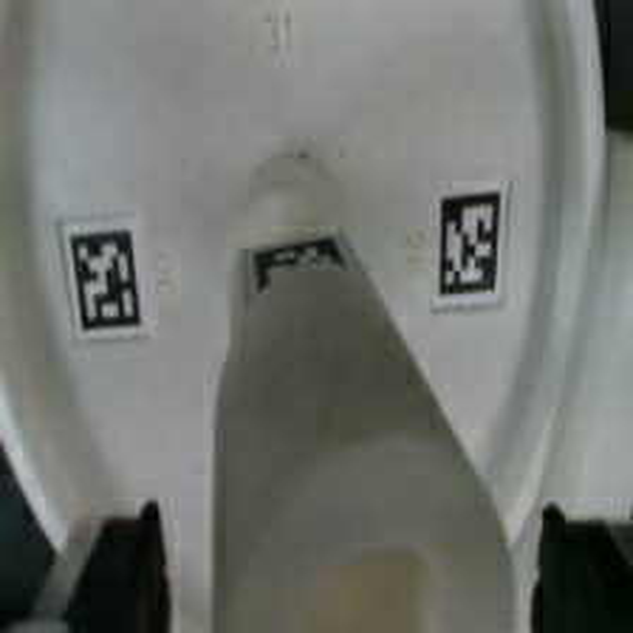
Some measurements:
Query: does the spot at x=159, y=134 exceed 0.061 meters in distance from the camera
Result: yes
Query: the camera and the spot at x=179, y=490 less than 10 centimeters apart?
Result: no
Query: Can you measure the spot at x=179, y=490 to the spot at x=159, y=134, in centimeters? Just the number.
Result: 7.7
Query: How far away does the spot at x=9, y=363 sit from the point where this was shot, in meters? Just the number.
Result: 0.154
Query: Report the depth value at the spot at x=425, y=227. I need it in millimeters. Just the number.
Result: 156
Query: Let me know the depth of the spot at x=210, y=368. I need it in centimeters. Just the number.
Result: 16.4
